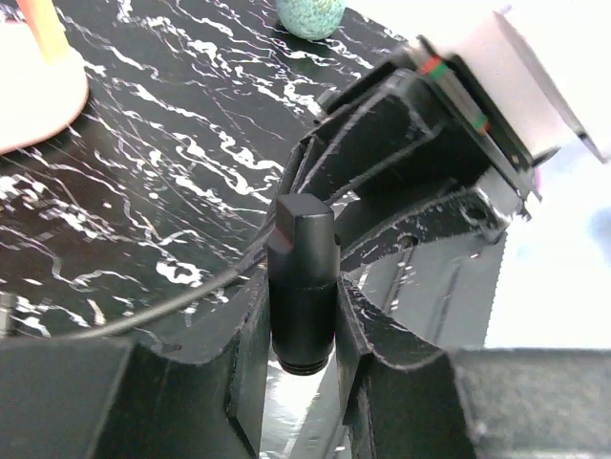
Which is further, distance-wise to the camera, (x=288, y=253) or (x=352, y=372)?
(x=288, y=253)

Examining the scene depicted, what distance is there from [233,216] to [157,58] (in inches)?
10.48

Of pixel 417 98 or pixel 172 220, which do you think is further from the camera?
pixel 172 220

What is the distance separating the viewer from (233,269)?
39.7 centimetres

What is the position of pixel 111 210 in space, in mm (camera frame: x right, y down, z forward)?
(-213, -24, 403)

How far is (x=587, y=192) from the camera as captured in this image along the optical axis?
1.932ft

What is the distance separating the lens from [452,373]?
0.120ft

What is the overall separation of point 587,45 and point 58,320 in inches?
16.27

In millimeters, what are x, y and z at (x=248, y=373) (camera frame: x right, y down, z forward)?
(-13, 30, 80)

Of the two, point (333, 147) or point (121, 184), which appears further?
point (121, 184)

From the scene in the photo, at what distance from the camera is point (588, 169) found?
2.018 feet

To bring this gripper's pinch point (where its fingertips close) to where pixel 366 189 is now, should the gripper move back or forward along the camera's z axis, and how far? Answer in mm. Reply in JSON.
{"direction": "forward", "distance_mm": 44}

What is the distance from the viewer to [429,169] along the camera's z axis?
0.483 feet

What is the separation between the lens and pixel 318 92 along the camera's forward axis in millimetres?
553

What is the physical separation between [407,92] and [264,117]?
1.385 feet

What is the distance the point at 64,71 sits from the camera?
43.3cm

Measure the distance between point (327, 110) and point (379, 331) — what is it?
0.128m

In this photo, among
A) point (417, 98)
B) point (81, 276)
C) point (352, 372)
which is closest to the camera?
point (352, 372)

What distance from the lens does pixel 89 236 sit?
15.15 inches

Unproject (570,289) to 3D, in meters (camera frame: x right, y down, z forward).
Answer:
(0.355, 0.076, 0.495)

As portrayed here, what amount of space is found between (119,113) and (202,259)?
222 millimetres

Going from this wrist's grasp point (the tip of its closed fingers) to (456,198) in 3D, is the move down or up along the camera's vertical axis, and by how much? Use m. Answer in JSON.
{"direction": "up", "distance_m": 0.031}

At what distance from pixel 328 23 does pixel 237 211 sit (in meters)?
0.343

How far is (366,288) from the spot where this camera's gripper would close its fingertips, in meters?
0.299

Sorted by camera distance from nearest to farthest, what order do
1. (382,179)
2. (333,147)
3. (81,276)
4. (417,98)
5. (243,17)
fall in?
(417,98), (333,147), (382,179), (81,276), (243,17)

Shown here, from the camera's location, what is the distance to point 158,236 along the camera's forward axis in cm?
40.2

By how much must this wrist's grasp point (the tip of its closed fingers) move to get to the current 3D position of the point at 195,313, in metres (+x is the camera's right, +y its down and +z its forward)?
(-0.111, 0.062, 0.226)
